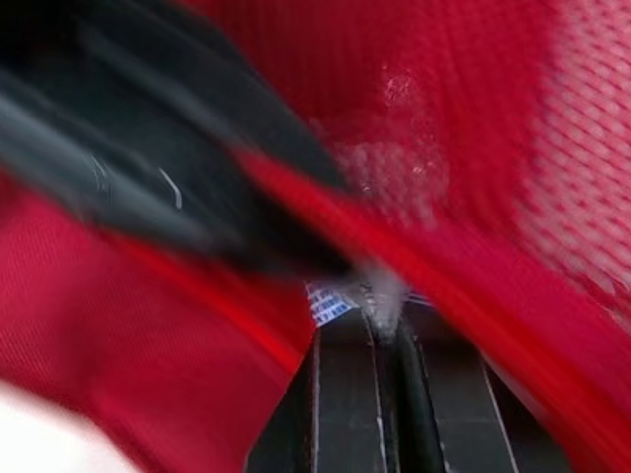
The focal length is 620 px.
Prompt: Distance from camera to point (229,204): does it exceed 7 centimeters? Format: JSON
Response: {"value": true}

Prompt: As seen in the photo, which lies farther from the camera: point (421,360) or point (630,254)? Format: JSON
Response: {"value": "point (630,254)"}

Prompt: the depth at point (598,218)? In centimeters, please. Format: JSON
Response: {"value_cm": 11}

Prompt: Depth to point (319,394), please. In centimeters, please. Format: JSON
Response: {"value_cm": 7}

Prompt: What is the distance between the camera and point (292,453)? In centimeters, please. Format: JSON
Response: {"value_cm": 6}

